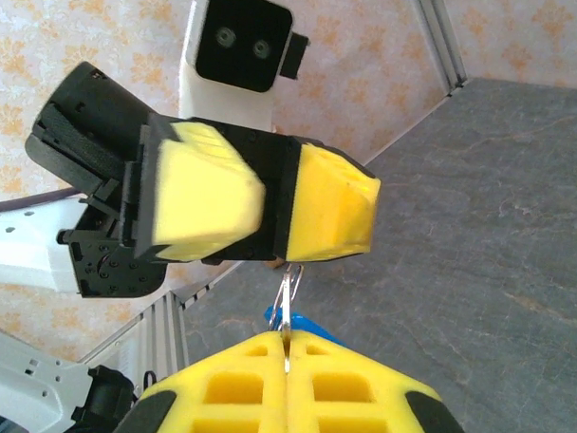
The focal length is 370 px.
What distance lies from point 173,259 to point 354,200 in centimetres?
7.6

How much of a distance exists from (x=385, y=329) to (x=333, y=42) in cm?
49.9

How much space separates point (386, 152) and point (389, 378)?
0.650m

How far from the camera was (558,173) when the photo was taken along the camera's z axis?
1.465 ft

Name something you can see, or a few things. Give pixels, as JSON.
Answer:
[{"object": "keyring", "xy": [289, 295]}]

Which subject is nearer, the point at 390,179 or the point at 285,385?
the point at 285,385

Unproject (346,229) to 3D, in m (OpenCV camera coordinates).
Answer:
(0.022, 0.005, 0.141)

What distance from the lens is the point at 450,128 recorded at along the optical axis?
2.056 ft

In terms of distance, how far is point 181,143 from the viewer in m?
0.121

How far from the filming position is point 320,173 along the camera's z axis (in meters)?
0.160

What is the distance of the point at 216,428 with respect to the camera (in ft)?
0.199

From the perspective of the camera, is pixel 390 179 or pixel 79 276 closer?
pixel 79 276

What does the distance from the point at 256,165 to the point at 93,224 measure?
0.517 feet

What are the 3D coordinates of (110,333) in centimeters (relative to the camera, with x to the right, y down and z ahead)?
(-36.3, 23.9, 75.7)

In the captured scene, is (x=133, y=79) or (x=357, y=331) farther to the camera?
(x=133, y=79)

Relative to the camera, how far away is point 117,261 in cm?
26.0

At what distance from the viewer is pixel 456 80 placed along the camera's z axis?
2.439 feet

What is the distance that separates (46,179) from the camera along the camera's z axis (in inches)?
23.63
